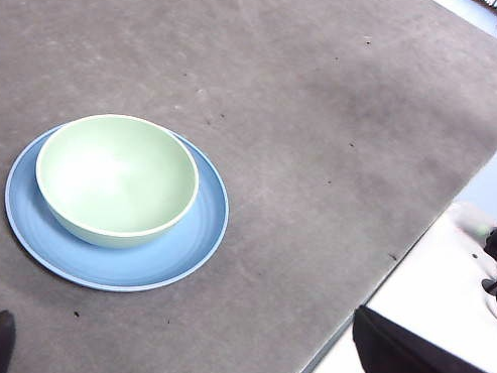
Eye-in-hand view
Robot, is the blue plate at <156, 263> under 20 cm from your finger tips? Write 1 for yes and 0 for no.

0

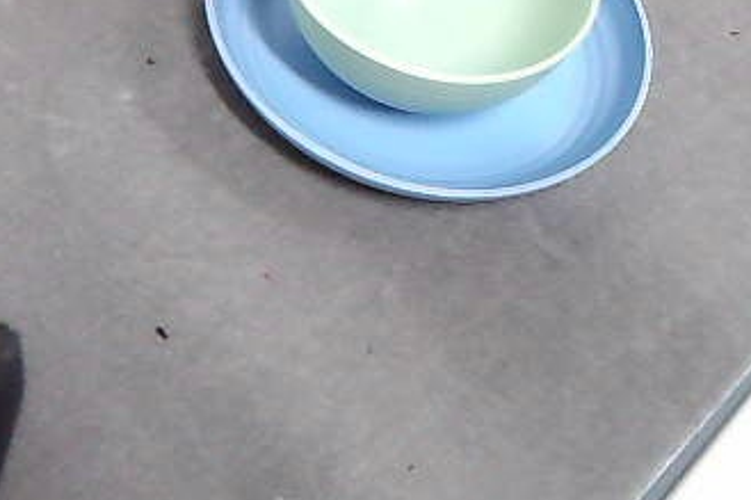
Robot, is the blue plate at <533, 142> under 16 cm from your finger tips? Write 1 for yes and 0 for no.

0

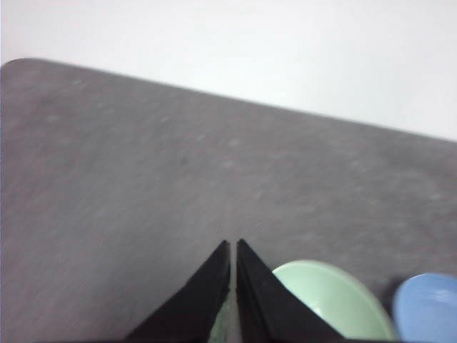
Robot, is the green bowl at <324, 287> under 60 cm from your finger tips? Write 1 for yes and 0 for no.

1

